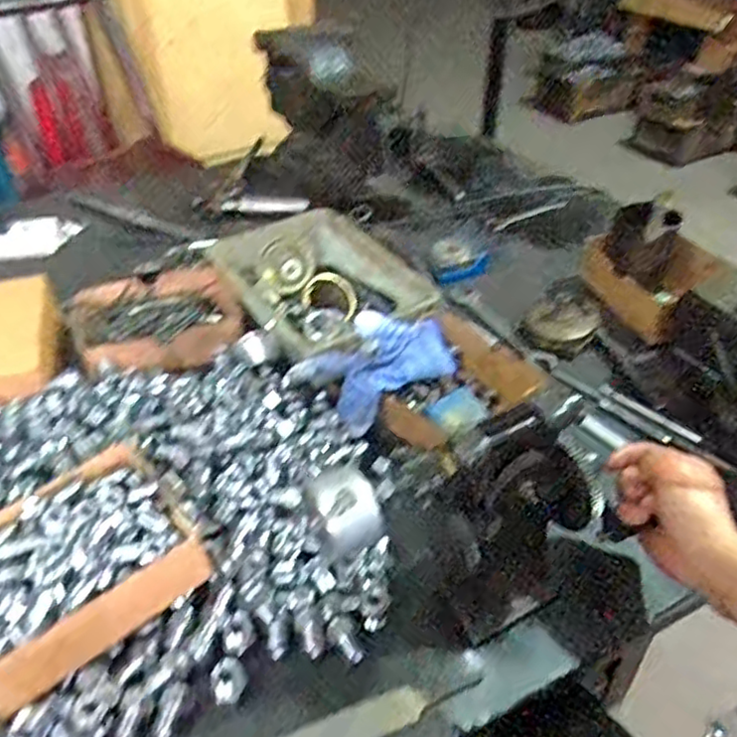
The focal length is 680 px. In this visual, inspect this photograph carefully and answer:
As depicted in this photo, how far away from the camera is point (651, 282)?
2.618 feet

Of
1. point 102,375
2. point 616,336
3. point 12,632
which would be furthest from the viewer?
point 616,336

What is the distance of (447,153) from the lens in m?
1.128

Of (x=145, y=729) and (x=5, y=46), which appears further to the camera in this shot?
(x=5, y=46)

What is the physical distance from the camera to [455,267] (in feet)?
2.859

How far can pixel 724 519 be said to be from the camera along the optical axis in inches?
18.34

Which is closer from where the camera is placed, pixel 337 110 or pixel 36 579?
pixel 36 579

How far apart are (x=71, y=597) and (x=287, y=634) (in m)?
0.149

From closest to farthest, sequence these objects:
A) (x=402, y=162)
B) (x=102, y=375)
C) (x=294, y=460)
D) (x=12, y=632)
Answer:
(x=12, y=632)
(x=294, y=460)
(x=102, y=375)
(x=402, y=162)

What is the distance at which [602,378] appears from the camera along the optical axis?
72.1cm

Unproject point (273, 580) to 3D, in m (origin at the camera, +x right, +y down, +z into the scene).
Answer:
(-0.073, 0.162, 0.517)

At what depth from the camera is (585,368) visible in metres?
0.732

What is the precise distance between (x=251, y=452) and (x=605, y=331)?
0.434 m

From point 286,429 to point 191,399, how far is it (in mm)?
99

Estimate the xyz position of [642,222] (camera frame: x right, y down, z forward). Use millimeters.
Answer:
(321, -171, 793)

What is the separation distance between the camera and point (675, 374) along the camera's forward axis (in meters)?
0.701

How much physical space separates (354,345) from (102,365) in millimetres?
261

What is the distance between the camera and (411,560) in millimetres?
517

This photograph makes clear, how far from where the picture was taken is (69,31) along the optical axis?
180.7cm

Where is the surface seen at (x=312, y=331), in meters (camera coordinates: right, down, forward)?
(-0.059, -0.039, 0.716)

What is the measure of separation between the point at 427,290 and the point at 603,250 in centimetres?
24.5

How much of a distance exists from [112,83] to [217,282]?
140.6cm

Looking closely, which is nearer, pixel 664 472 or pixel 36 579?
pixel 36 579
